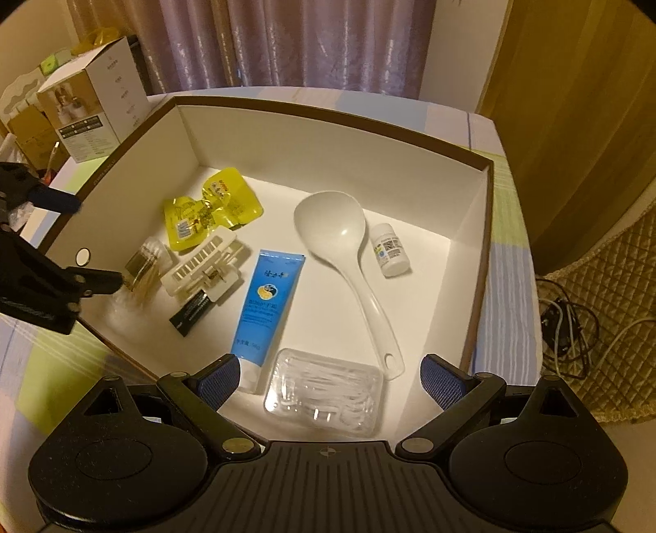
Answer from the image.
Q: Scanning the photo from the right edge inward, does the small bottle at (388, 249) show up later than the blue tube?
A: no
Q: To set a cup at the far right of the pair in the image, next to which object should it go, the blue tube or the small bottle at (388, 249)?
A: the small bottle
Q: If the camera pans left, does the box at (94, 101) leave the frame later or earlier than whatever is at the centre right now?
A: later
